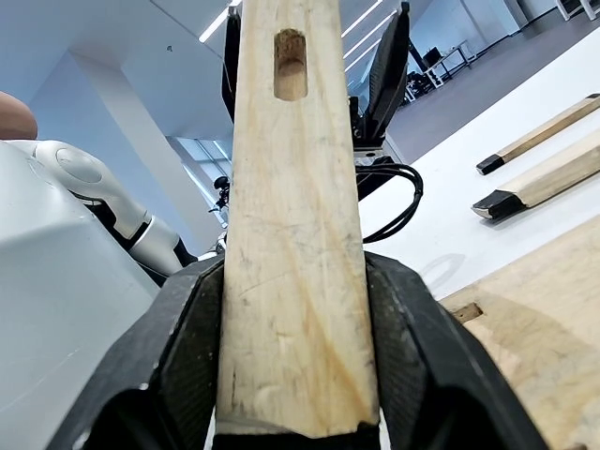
The spot at (336, 381) — depth? Use inches.
Answer:
approximately 2.6 in
The spot at (366, 431) — depth? Use inches.
Answer:
approximately 2.5 in
The spot at (311, 318) — depth? Use inches.
Answer:
approximately 2.8 in
The spot at (262, 387) — depth? Use inches.
Answer:
approximately 2.7 in
The spot at (281, 32) — depth? Use inches.
Answer:
approximately 4.1 in
